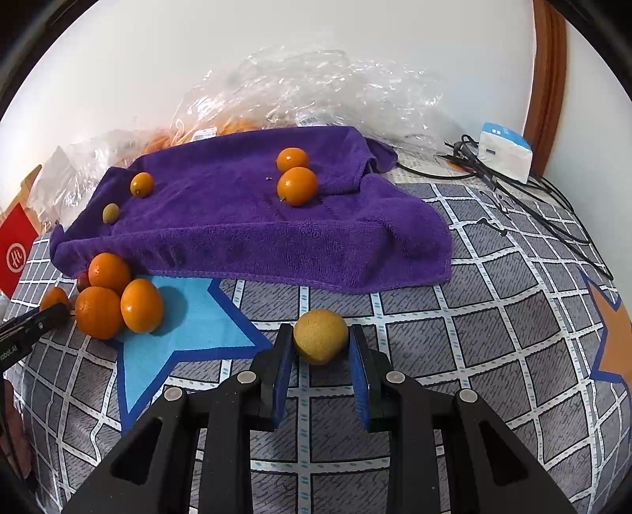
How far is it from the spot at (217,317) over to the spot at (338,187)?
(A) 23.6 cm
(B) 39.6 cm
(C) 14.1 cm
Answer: (C)
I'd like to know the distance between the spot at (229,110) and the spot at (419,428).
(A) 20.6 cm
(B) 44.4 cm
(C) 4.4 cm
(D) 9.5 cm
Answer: (B)
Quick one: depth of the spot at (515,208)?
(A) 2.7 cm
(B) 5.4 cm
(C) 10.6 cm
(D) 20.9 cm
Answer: (D)
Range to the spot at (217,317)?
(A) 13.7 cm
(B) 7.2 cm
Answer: (A)
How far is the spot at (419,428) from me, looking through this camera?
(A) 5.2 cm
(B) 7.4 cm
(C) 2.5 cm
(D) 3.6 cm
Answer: (A)
